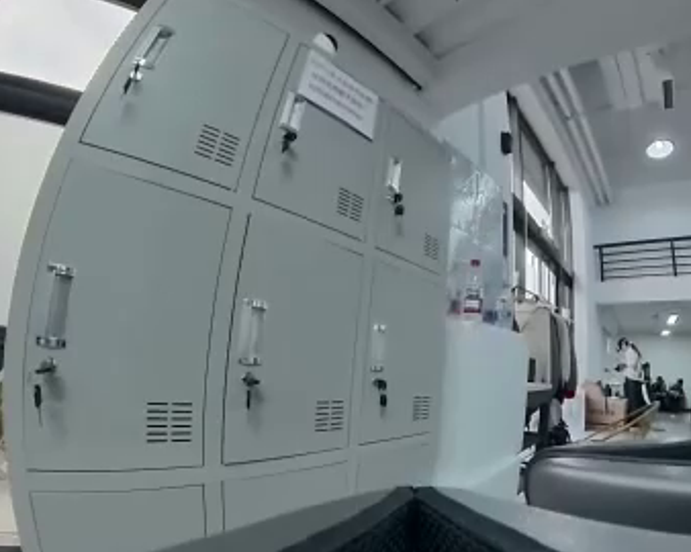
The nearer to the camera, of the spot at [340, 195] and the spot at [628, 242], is the spot at [340, 195].
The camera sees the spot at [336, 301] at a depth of 63 centimetres.
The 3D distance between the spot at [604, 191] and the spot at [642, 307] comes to 255 centimetres.
